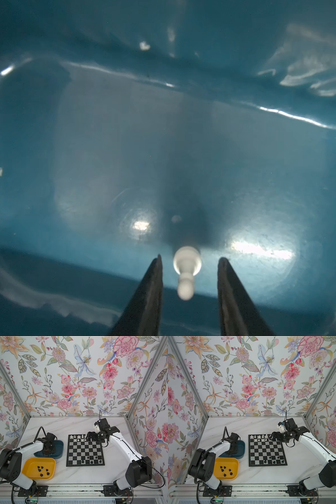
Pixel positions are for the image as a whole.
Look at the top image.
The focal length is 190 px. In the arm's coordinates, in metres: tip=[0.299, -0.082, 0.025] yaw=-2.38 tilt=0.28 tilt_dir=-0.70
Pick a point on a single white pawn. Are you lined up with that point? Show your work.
Single white pawn: pixel (186, 269)
Where the gripper would land: (189, 255)
Gap right in the picture ≈ -0.002 m
Gap up in the picture ≈ -0.005 m
Picture right, in the arm's axes = (cos(yaw), sin(yaw)) = (cos(-2.38), sin(-2.38)) = (-0.724, -0.690)
Picture up, in the arm's axes = (-sin(yaw), cos(yaw)) = (0.690, -0.724)
Move = gap right × picture right + gap up × picture up = -0.002 × (-0.724, -0.690) + (-0.005) × (0.690, -0.724) = (-0.002, 0.005) m
Goal = tip + move = (0.299, -0.082) + (-0.002, 0.005) = (0.297, -0.077) m
Length of the move = √((-0.002)² + 0.005²) = 0.005 m
Lined up (within 0.02 m)? 0.005 < 0.02, so yes
